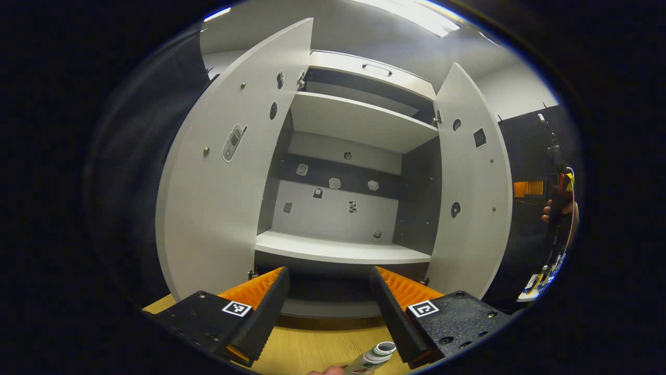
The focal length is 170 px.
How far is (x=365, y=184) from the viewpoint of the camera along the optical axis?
26.00 inches

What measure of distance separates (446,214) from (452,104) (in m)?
0.396

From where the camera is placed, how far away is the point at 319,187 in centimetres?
63.1

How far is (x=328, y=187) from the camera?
25.07 inches

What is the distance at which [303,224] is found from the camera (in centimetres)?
61.3

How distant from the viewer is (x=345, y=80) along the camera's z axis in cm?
47.5

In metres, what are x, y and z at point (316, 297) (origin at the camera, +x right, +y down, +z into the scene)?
(-0.047, 0.384, 0.425)

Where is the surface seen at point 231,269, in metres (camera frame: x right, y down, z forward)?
(-0.160, 0.144, 0.203)

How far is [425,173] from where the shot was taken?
1.684ft

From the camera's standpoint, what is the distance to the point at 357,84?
1.603 ft

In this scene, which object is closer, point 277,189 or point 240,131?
point 240,131

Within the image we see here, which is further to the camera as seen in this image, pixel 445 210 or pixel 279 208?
pixel 279 208

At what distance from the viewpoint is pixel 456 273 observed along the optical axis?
266mm

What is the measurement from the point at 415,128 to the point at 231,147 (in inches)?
21.04

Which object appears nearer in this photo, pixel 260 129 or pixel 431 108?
pixel 260 129

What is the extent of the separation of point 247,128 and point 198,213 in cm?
14.6

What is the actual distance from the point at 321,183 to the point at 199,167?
52.3 centimetres

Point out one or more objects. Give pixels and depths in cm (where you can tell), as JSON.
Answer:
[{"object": "shelf", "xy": [338, 247]}, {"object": "cabinet", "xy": [358, 130], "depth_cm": 57.5}, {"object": "bottle", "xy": [372, 359]}]
